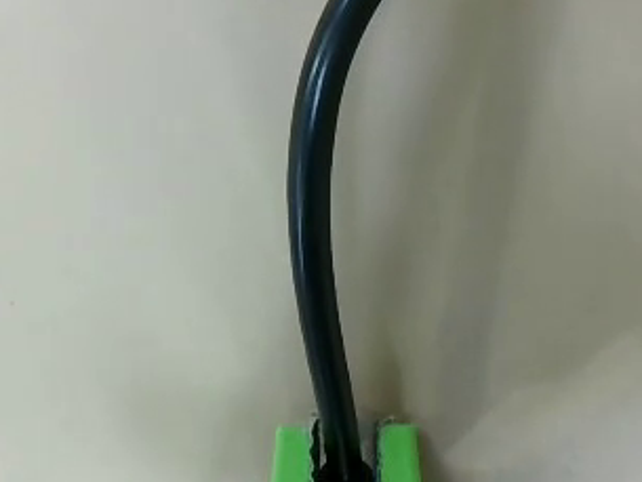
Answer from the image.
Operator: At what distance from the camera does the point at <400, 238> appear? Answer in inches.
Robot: about 5.7 in
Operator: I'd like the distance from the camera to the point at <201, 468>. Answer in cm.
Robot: about 17.1 cm
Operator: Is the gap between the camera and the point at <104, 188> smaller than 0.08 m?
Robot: no
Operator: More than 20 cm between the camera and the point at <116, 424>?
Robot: no
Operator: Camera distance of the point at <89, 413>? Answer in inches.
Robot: about 6.7 in
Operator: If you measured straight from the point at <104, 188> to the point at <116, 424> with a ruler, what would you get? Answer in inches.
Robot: about 2.3 in
